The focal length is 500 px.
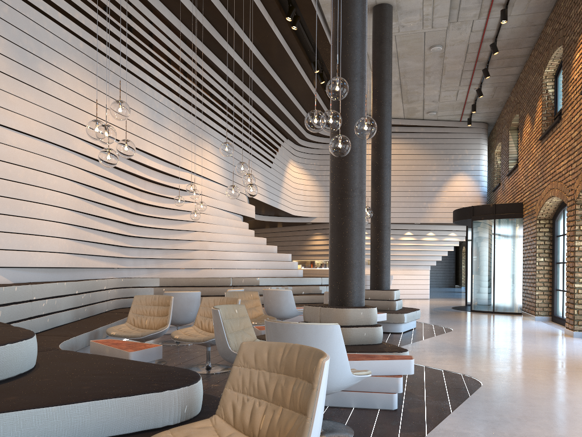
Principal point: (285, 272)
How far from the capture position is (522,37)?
35.6 ft

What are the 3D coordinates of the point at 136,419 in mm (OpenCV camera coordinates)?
(-629, 622, 2124)

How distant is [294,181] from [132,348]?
1285 cm

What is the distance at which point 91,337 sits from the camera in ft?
18.8

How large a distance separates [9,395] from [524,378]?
468 centimetres

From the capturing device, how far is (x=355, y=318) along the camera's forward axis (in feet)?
15.9

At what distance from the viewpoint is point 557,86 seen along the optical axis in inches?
409

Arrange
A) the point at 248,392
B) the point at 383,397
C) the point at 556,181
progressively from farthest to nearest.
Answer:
1. the point at 556,181
2. the point at 383,397
3. the point at 248,392

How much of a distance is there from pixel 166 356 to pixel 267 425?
14.3 feet

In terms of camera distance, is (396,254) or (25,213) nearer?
(25,213)

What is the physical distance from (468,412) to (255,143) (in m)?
10.4

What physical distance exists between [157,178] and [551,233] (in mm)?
8315

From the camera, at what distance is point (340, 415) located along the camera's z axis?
3734mm

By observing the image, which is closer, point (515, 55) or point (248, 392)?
point (248, 392)

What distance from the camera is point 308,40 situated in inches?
429

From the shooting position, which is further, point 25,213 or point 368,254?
point 368,254

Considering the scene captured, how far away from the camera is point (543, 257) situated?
10.9 metres

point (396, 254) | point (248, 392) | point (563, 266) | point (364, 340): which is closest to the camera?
point (248, 392)

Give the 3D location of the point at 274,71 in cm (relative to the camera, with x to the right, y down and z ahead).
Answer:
(-26, -474, 1183)

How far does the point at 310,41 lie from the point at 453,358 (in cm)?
797

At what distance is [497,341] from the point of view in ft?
25.3

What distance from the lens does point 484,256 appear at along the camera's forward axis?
507 inches

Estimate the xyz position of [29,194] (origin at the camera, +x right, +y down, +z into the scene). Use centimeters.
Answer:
(-278, -85, 546)
